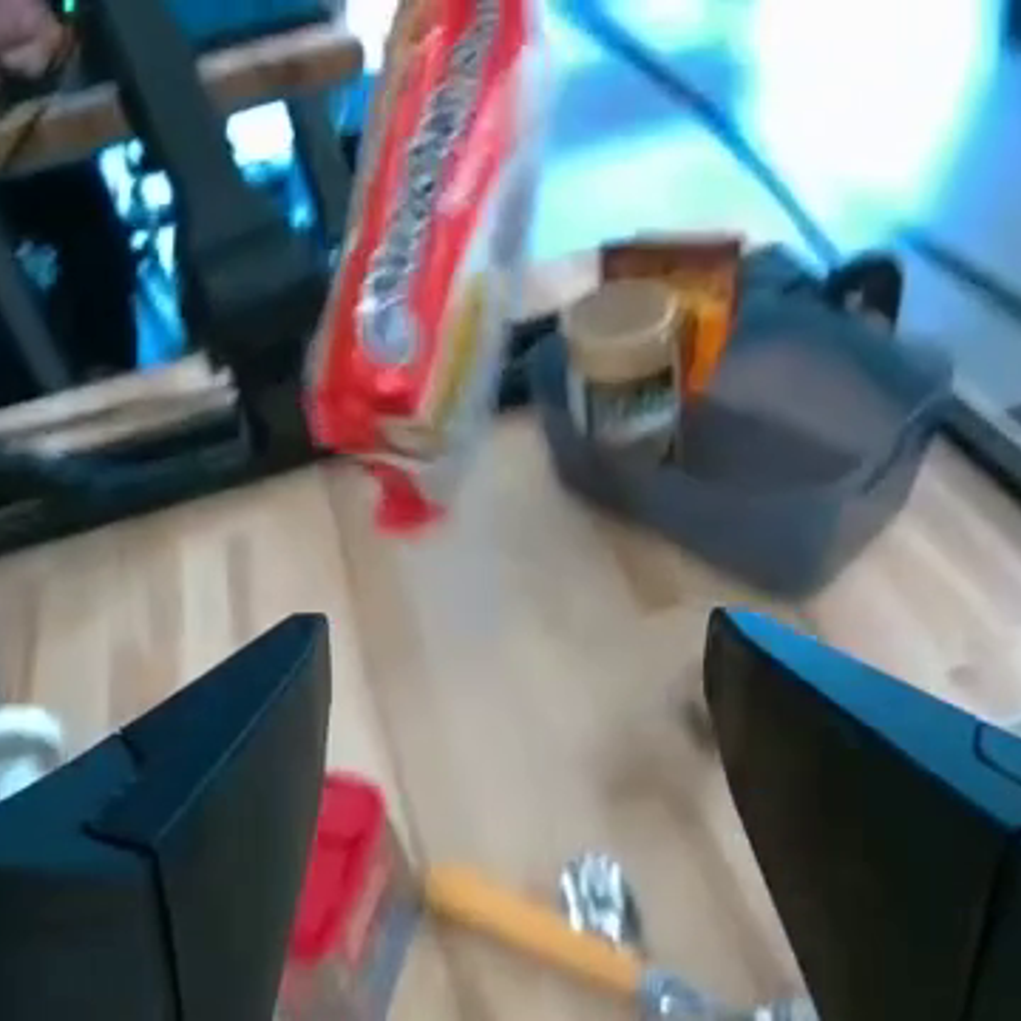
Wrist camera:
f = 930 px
Straight-line distance, the grey tray at <804, 458> to the red-lidded tin at <361, 903>?

Measured point to point, the grey tray at <804, 458> and the red-lidded tin at <361, 903> are 33.5 cm apart.

which one closer to camera, the grey tray at <804, 458> or the red-lidded tin at <361, 903>?

Measured from the camera, the closer of the grey tray at <804, 458> and the red-lidded tin at <361, 903> is the red-lidded tin.

The small spice jar at <619, 324> width?

The real width of the small spice jar at <619, 324> is roughly 5.6 cm.

Tell me how long the small spice jar at <619, 324> is, end to end.

The longest side of the small spice jar at <619, 324> is approximately 9.2 cm.

